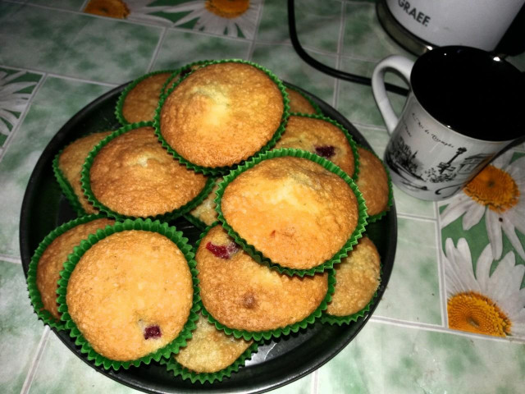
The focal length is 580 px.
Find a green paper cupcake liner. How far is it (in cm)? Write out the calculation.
Location: (328, 167)
Edges: (220, 189), (362, 231)
Size in pixels = sqrt((362 - 220)**2 + (231 - 189)**2) = 148 px
Actual size ~ 7.4 cm
Depth = focal length * actual size / size in pixels = 580 * 7.4 / 148 = 29.0 cm
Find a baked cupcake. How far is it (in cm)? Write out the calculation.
Location: (291, 208)
Edges: (219, 190), (363, 225)
Size in pixels = sqrt((363 - 219)**2 + (225 - 190)**2) = 148 px
Actual size ~ 7.1 cm
Depth = focal length * actual size / size in pixels = 580 * 7.1 / 148 = 27.8 cm
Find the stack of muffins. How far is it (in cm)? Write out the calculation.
Location: (239, 210)
Edges: (33, 301), (372, 153)
Size in pixels = sqrt((372 - 33)**2 + (301 - 153)**2) = 370 px
Actual size ~ 18.6 cm
Depth = focal length * actual size / size in pixels = 580 * 18.6 / 370 = 29.2 cm
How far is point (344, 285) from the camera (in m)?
0.300
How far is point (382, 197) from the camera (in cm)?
32.5
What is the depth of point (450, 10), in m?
0.378
